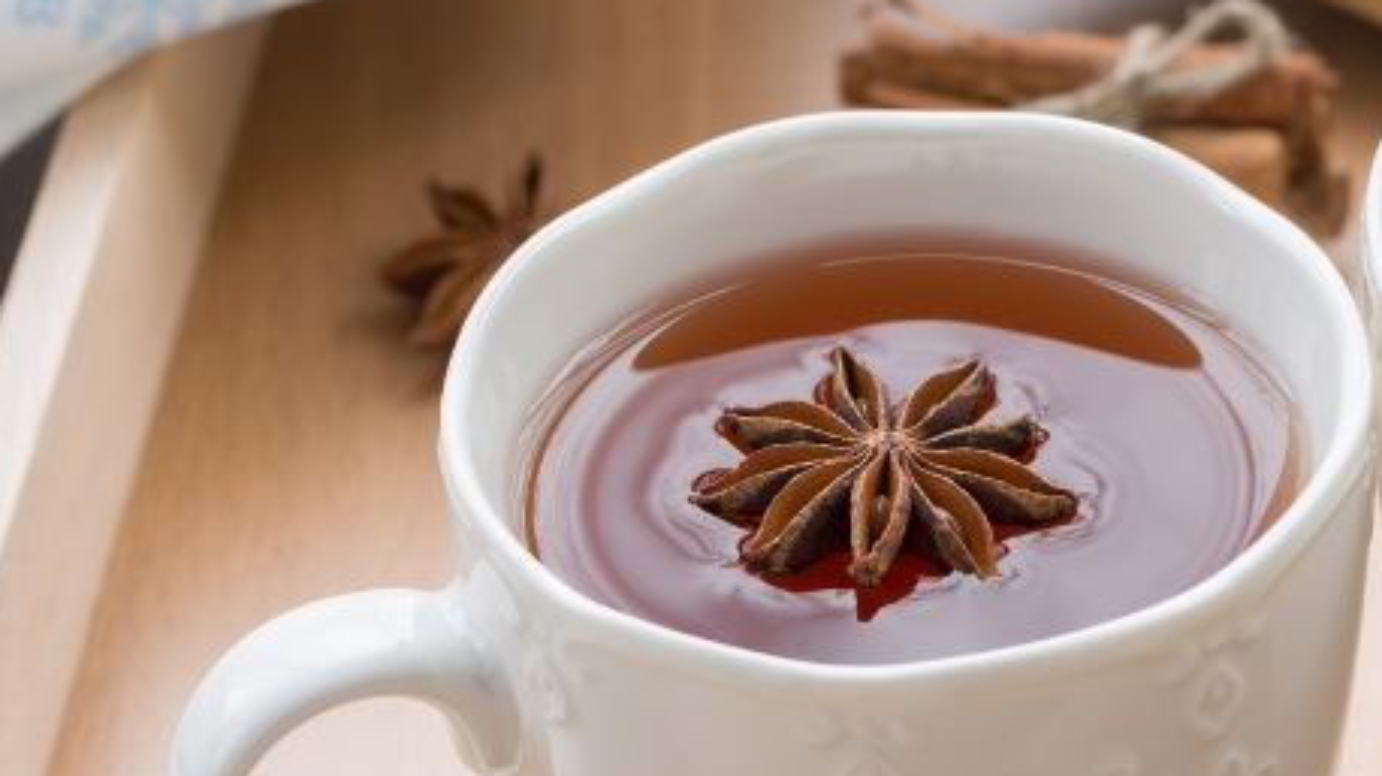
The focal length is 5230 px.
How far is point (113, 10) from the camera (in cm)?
63.2
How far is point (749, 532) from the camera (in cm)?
48.9
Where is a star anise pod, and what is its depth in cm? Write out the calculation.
Pixel: (879, 475)
Edges: (695, 484), (1069, 490)
Apparent size = sqrt((1069 - 695)^2 + (490 - 484)^2) = 374 px
Actual size ≈ 3.5 cm
Depth = focal length * actual size / apparent size = 5230 * 3.5 / 374 = 48.9 cm
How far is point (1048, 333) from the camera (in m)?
0.512
